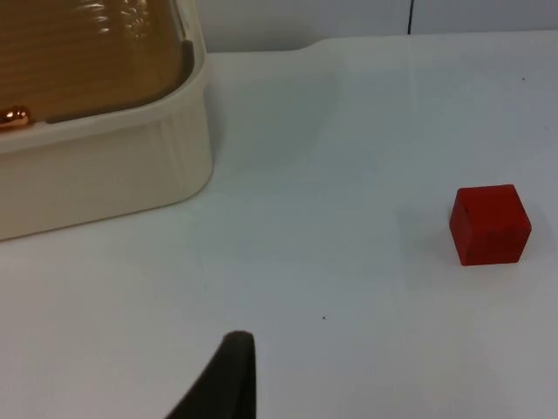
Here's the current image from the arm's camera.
the red block physical width	7.1 cm.
